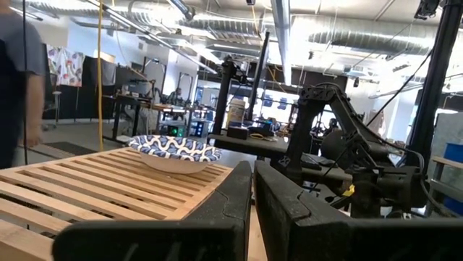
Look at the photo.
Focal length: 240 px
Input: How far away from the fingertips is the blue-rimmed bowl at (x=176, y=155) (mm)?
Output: 299 mm
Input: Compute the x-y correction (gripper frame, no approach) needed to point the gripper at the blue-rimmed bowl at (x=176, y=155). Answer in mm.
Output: 106 mm to the left, then 113 mm down
